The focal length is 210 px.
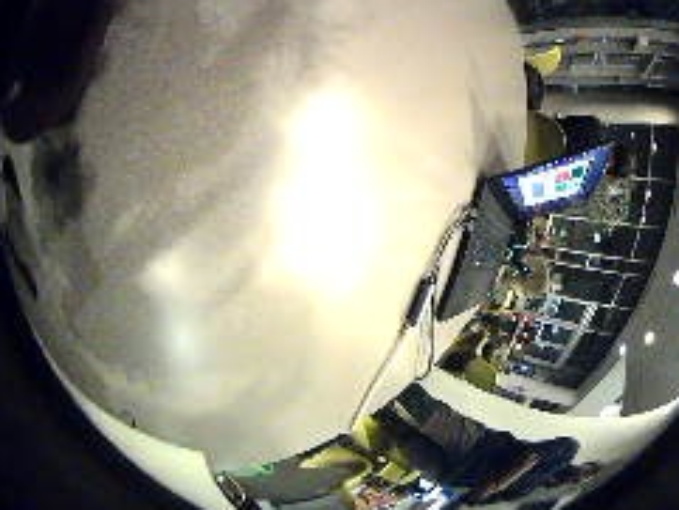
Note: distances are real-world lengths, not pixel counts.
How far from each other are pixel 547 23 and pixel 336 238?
3.64 meters

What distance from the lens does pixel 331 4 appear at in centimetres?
7.8

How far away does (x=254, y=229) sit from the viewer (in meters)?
0.13

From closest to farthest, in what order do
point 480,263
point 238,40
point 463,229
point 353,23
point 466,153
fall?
point 238,40
point 353,23
point 466,153
point 463,229
point 480,263

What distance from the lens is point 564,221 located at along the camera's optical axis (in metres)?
3.70

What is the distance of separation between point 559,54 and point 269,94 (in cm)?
225.5

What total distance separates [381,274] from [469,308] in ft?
1.08

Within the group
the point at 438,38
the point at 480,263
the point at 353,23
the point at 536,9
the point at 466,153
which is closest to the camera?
the point at 353,23

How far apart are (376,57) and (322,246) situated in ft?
0.52

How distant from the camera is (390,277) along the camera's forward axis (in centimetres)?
22.7

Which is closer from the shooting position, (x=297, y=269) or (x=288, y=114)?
(x=288, y=114)

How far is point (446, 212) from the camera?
0.26 metres

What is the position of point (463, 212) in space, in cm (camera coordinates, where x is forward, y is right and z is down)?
(28.5, 18.6, -5.3)

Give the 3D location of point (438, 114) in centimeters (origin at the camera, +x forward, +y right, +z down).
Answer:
(18.2, 10.9, -15.1)

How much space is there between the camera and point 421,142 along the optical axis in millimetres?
182

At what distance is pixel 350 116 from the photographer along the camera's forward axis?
13.0cm

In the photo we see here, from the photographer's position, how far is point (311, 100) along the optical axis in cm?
11.0

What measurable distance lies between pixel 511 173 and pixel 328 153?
0.988 ft

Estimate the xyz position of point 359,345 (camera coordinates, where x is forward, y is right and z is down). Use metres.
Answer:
(0.241, 0.018, 0.101)

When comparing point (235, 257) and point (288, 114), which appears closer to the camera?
point (288, 114)

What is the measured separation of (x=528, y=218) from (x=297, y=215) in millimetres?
661

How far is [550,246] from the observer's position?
4047 mm

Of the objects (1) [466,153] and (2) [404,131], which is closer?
(2) [404,131]
